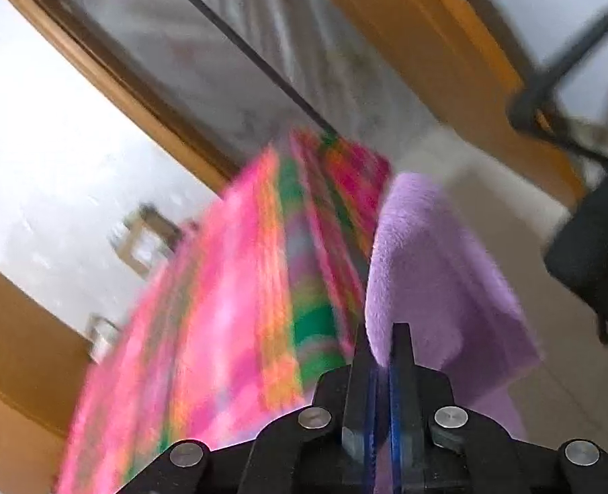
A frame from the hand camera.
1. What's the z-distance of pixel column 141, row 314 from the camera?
The camera sees pixel column 141, row 314 at a depth of 0.715 meters.
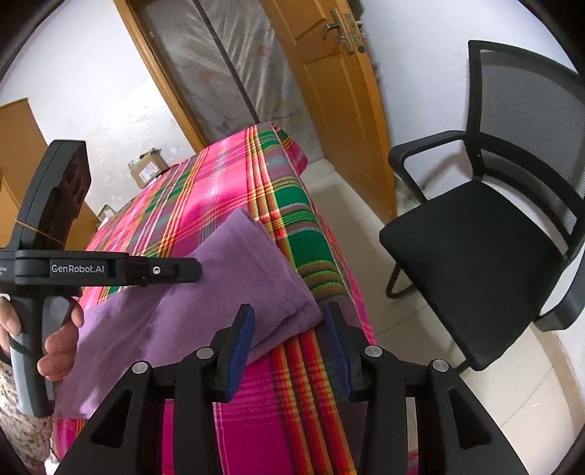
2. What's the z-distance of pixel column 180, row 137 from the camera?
The camera sees pixel column 180, row 137 at a depth of 1.157 meters.
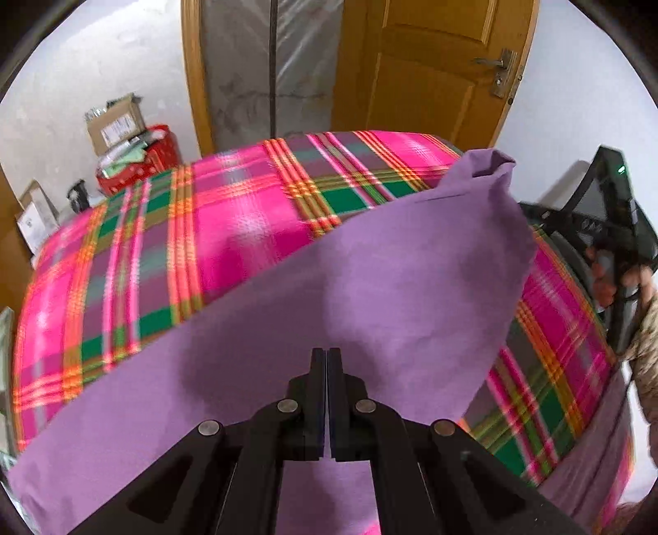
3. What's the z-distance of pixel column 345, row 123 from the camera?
The camera sees pixel column 345, row 123 at a depth of 1.125 meters.
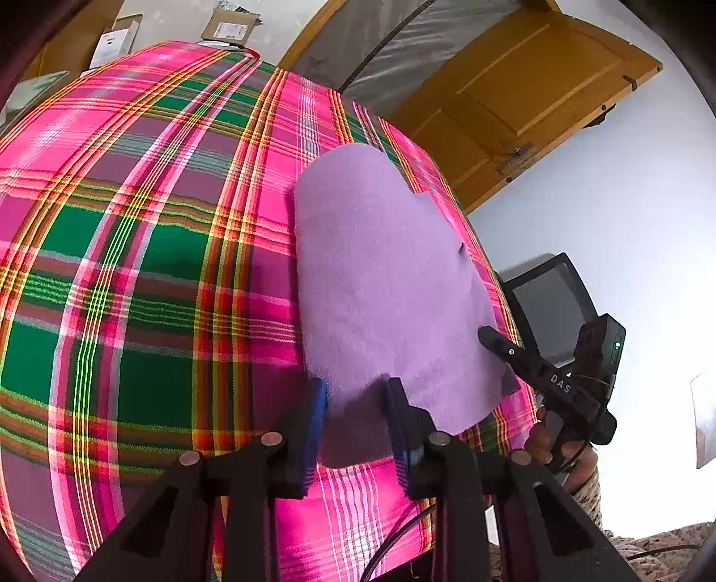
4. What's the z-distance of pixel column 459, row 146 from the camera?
The camera sees pixel column 459, row 146 at a depth of 1.006 meters.
